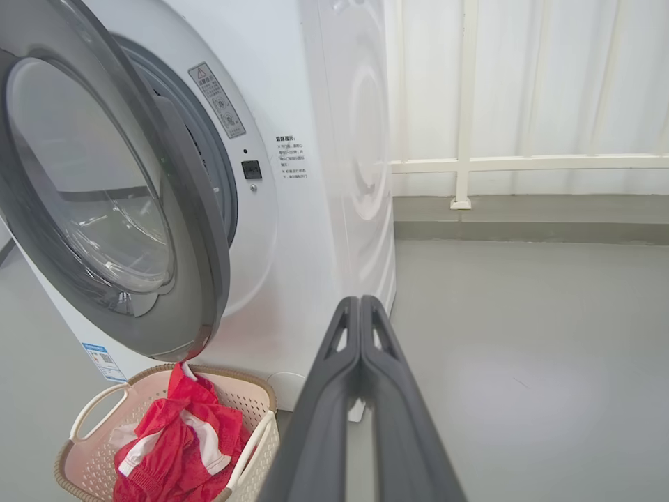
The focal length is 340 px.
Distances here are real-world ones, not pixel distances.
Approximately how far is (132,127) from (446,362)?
2.342 ft

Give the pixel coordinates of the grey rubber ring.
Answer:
(226, 189)

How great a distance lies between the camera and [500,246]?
1.203 meters

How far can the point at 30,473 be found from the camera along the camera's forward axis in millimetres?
627

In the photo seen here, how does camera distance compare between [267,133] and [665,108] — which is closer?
[267,133]

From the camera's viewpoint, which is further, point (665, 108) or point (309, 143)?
point (665, 108)

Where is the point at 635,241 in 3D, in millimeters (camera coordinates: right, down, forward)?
(1005, -35, 1083)

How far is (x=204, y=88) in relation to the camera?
0.420 meters

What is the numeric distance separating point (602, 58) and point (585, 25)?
12.1cm

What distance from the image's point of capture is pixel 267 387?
1.806 ft

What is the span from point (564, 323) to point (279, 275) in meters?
0.737

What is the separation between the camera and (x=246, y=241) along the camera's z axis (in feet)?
1.659

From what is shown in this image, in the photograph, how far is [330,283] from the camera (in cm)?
47.4

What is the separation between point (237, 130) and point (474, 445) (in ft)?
2.049

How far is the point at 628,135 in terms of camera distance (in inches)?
45.65

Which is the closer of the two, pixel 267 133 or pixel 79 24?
pixel 79 24

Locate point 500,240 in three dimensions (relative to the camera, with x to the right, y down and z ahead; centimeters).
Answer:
(60.4, -3.7, 123.0)

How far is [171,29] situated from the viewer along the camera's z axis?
0.397 meters
